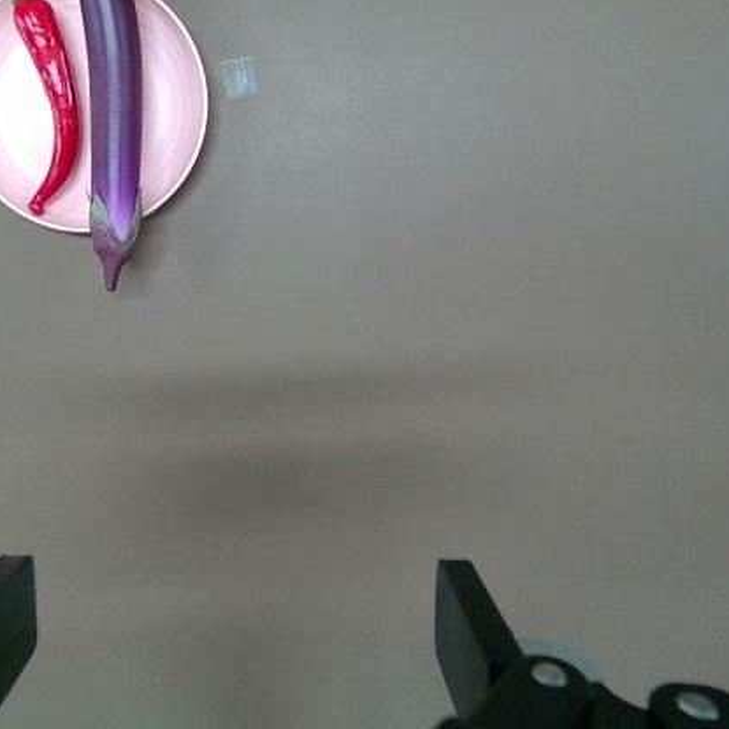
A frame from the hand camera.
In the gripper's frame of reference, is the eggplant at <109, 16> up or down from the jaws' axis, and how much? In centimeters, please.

Up by 24.4cm

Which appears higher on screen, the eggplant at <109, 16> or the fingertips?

The eggplant at <109, 16>

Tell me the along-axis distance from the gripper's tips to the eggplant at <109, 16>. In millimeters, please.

About 334mm

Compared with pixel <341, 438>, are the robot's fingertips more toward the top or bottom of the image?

Bottom

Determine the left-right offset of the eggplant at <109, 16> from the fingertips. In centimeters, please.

Left by 11.1cm

